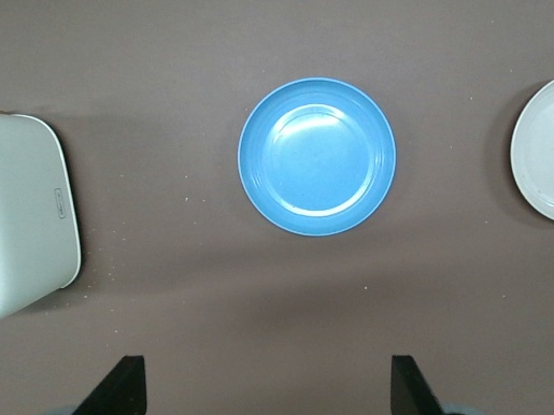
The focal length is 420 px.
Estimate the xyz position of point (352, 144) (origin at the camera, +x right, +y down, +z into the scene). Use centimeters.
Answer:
(9.8, -8.1, 53.6)

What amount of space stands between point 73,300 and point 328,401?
38.6 centimetres

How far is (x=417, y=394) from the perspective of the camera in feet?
0.39

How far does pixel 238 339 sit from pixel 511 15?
559mm

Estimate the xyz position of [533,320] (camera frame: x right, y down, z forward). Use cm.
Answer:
(35.7, 15.9, 56.1)

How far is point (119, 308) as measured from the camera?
1.932 feet

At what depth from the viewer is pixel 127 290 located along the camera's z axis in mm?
585

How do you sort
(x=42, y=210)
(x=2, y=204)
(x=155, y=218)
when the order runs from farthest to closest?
1. (x=155, y=218)
2. (x=42, y=210)
3. (x=2, y=204)

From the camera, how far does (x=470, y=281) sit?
0.56m

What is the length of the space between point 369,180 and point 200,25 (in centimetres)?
29.3

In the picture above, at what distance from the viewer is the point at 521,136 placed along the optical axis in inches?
20.32

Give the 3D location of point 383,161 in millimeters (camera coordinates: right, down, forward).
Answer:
(137, -59, 529)

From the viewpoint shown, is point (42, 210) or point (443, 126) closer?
point (42, 210)

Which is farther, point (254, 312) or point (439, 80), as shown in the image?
point (254, 312)

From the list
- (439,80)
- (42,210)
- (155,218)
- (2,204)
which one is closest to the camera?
(2,204)

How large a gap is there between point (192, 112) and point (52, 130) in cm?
18.4

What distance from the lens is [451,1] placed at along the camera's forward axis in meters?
0.51

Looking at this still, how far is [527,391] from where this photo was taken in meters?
0.57

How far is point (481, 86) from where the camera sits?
1.716ft

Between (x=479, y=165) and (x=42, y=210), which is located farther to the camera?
(x=479, y=165)

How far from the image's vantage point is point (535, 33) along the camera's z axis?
51.1 cm

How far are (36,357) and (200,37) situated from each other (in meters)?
0.50

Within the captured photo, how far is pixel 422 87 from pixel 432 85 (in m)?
0.01
